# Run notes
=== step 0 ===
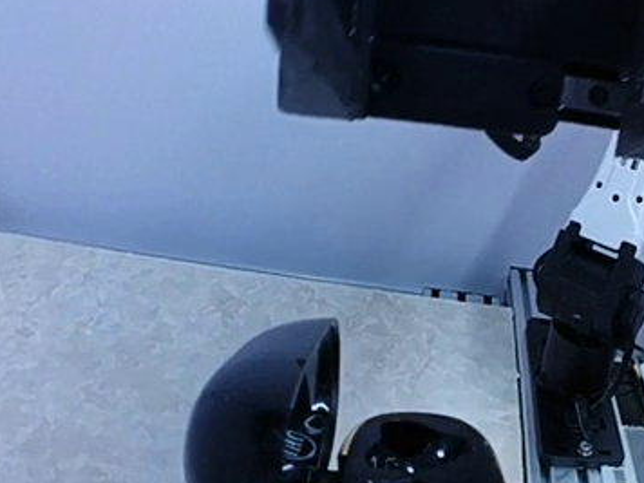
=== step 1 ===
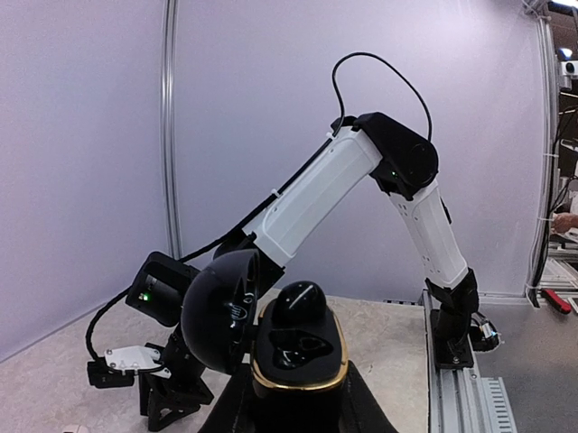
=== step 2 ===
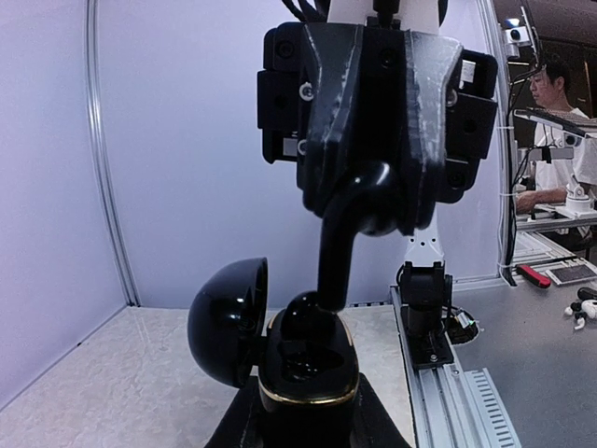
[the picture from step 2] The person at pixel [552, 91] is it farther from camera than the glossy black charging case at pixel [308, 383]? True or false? True
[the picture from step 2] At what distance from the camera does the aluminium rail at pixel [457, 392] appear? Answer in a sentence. The estimated depth of the aluminium rail at pixel [457, 392] from the camera is 393 mm.
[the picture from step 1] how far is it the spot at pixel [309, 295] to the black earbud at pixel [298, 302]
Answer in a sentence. The segment joining the spot at pixel [309, 295] and the black earbud at pixel [298, 302] has a length of 4 mm.
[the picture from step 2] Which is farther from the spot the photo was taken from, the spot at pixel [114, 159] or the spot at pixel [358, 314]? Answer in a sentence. Checking the spot at pixel [114, 159] against the spot at pixel [358, 314], the farther from the camera turns out to be the spot at pixel [114, 159].
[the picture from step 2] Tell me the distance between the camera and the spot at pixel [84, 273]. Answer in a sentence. The spot at pixel [84, 273] sits 723 mm from the camera.
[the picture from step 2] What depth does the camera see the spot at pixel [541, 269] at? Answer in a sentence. The estimated depth of the spot at pixel [541, 269] from the camera is 692 mm.
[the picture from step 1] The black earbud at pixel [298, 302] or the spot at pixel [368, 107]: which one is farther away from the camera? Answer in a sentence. Of the black earbud at pixel [298, 302] and the spot at pixel [368, 107], the more remote from the camera is the spot at pixel [368, 107].
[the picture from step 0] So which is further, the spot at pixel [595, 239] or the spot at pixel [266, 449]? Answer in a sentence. Measured from the camera, the farther of the spot at pixel [595, 239] and the spot at pixel [266, 449] is the spot at pixel [595, 239].
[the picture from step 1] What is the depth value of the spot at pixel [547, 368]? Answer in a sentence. The spot at pixel [547, 368] lies at roughly 384 mm from the camera.
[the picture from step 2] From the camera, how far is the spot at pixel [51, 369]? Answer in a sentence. The distance between the lens and the spot at pixel [51, 369] is 518 mm.
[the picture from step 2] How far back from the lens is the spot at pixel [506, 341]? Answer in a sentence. The scene depth at the spot at pixel [506, 341] is 475 mm.
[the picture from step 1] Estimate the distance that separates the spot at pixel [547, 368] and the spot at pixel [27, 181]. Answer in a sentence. Measured in 3D, the distance from the spot at pixel [547, 368] to the spot at pixel [27, 181] is 1038 mm.
